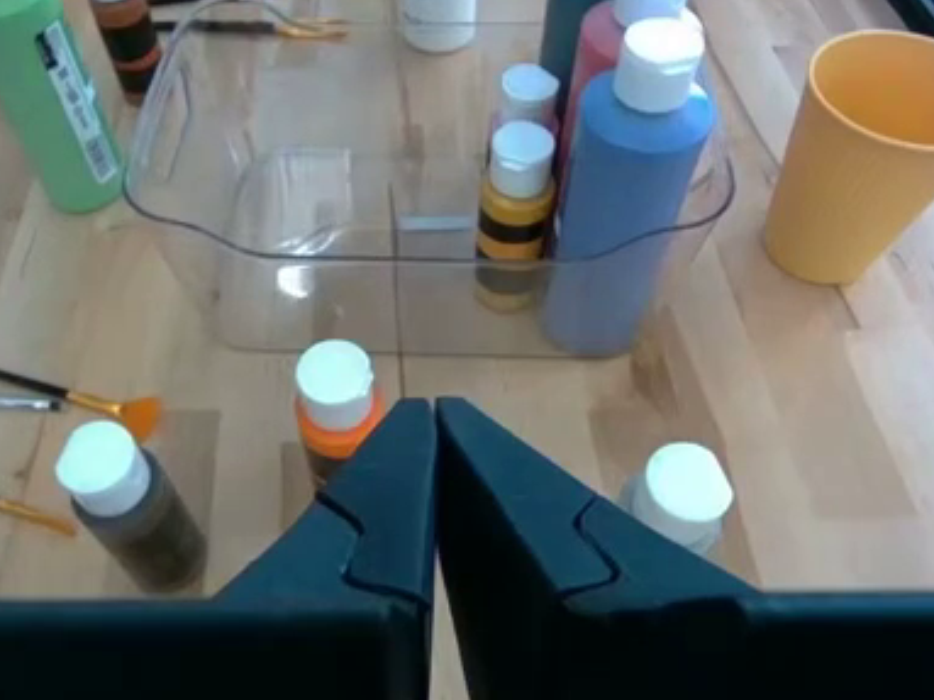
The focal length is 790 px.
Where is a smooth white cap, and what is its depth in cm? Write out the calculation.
Location: (335, 374)
Endpoints: (335, 340), (335, 430)
Span in pixels = 430 - 340 = 90 px
Physical span ≈ 3.2 cm
Depth = focal length * physical span / span in pixels = 790 * 3.2 / 90 = 28.1 cm
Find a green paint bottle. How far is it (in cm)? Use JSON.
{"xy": [3, 1], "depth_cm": 36.6}
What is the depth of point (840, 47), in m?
0.36
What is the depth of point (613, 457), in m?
0.36
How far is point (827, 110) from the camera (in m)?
0.34
